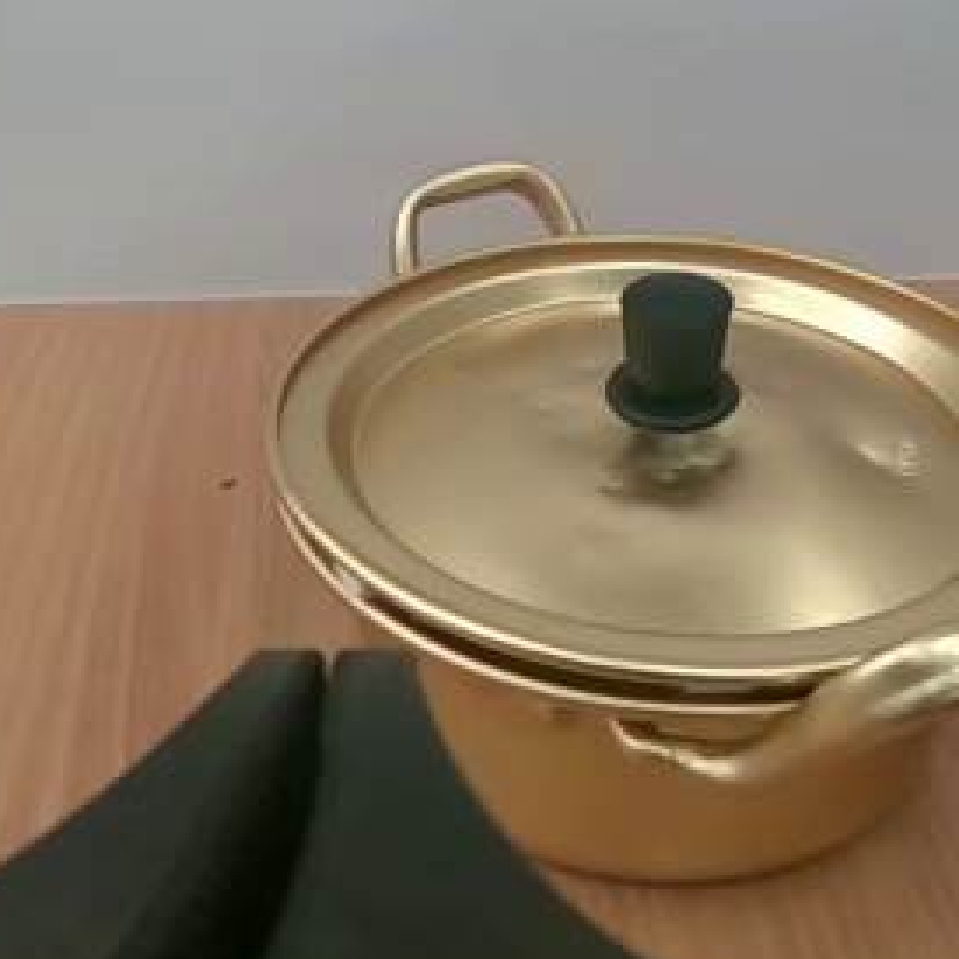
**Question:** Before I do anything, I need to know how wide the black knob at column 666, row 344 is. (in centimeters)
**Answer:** 2.0 cm

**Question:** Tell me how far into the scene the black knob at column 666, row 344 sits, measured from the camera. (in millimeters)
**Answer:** 271 mm

